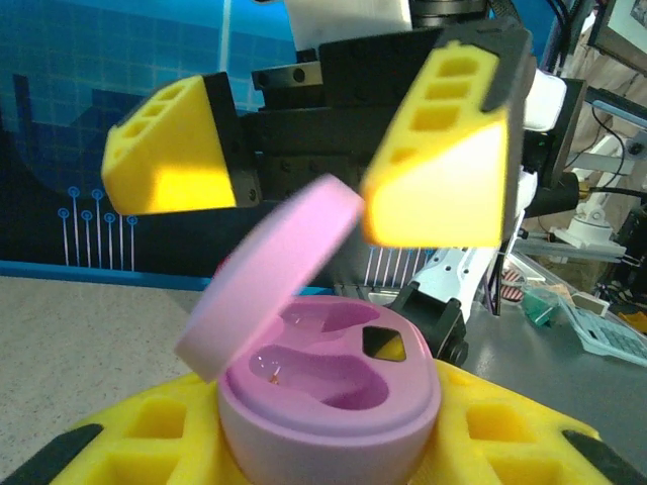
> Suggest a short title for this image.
Robot Grippers with an Open Case
> Estimate how far pixel <424, 454> lies from the lilac round plastic charging case at <334, 419> in the physical scene. I need it in inches. Return JSON.
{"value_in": 0.8}
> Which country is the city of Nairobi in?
Nairobi is in Kenya.
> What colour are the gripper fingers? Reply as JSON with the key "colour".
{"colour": "yellow"}
> is the lilac round plastic charging case at <334, 419> further away than 5 inches from cam
Return JSON.
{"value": false}
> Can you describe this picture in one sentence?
Yellow gripper fingers hold an open pink-lilac earbud-style case above a table, while another gripper with yellow fingers reaches towards its raised lid.
